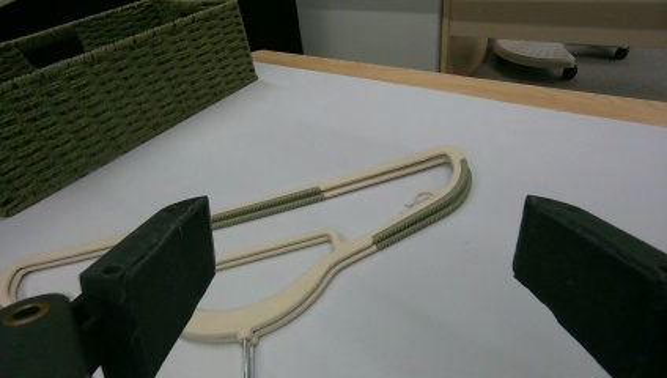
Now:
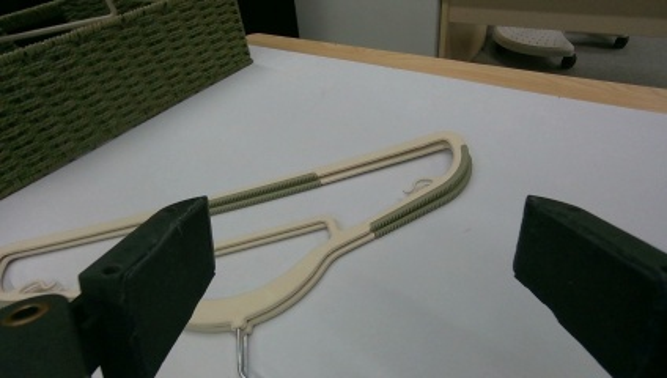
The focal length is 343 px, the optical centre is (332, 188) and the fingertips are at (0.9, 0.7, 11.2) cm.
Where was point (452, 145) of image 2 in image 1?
[452, 159]
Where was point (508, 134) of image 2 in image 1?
[507, 148]
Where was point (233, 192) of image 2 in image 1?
[238, 207]
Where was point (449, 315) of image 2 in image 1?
[451, 324]
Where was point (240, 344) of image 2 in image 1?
[246, 355]
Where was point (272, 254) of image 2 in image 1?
[277, 266]
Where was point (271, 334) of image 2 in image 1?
[277, 345]
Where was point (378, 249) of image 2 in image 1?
[380, 261]
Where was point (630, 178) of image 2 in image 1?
[627, 189]
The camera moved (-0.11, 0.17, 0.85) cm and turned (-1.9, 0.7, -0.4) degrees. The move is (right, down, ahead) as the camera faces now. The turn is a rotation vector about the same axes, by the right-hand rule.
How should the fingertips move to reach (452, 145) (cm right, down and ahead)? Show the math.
In image 1: (452, 159)
Lens distortion: small
Without the rotation = (452, 159) rotated by (1.9, -0.7, 0.4) degrees = (448, 148)
Disparity in x = 448 - 452 = -4 px, too small to triangulate
Estimated depth ~ 30.7 cm
Right of the camera = (x - centre x) * depth / focal length = (452 - 332) * 30.7 / 343 = 10.7 cm
Down from the camera = (y - centre y) * depth / focal length = (145 - 188) * 30.7 / 343 = -3.8 cm
From the fingertips = (right, down, depth) - fingertips = (10.7, -3.8, 30.7) - (0.9, 0.7, 11.2) = (9.8, -4.5, 19.5) cm
Would the fingertips close on that exact spot? no
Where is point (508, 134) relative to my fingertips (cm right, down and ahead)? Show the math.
In image 1: (507, 148)
Lens distortion: small
Without the rotation = (507, 148) rotated by (1.9, -0.7, 0.4) degrees = (503, 138)
Disparity in x = 503 - 508 = -5 px, too small to triangulate
Estimated depth ~ 32.1 cm
Right of the camera = (x - centre x) * depth / focal length = (508 - 332) * 32.1 / 343 = 16.5 cm
Down from the camera = (y - centre y) * depth / focal length = (134 - 188) * 32.1 / 343 = -5.1 cm
From the fingertips = (right, down, depth) - fingertips = (16.5, -5.1, 32.1) - (0.9, 0.7, 11.2) = (15.6, -5.8, 20.9) cm
Would the fingertips close on that exact spot? no
